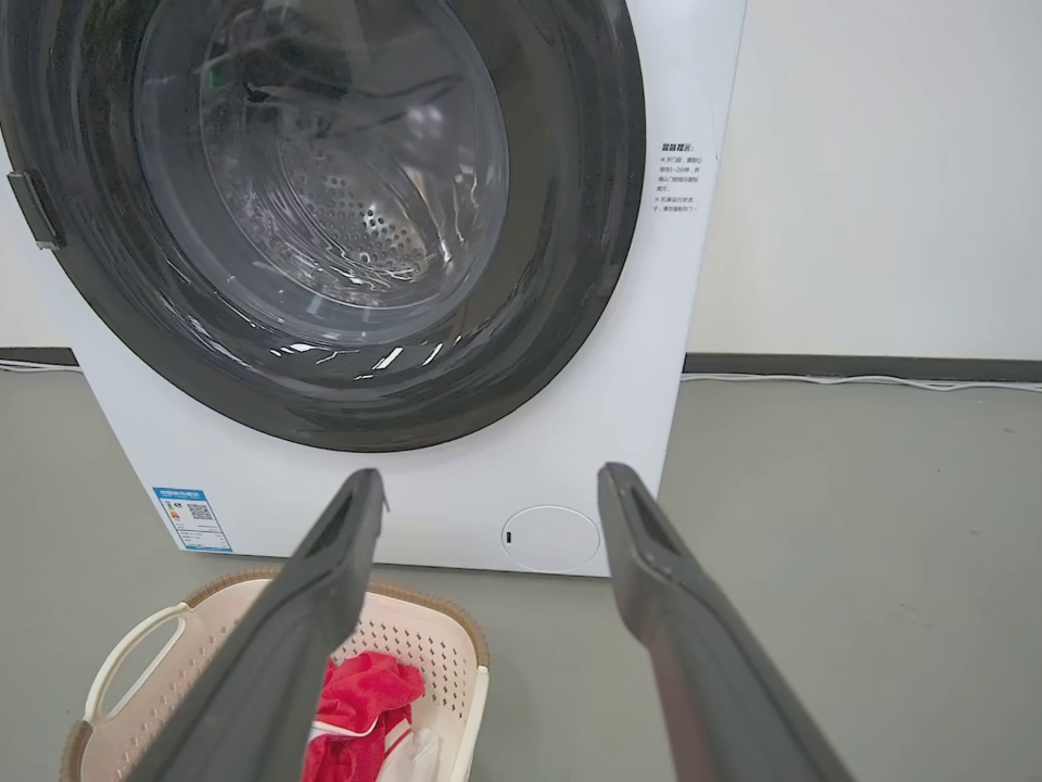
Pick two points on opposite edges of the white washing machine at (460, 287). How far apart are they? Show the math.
True size ≈ 56.8 cm
Endpoints: (46, 287), (695, 287)
Apparent size = 695 - 46 = 649 px
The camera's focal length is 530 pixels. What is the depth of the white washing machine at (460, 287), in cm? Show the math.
Distance from the camera = focal length × true size / apparent size = 530 × 56.8 / 649 = 46.4 cm
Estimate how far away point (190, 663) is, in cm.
46.2
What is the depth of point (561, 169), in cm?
36.6
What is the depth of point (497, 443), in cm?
51.6
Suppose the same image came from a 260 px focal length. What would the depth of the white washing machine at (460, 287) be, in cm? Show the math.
Distance from the camera = focal length × true size / apparent size = 260 × 56.8 / 649 = 22.8 cm
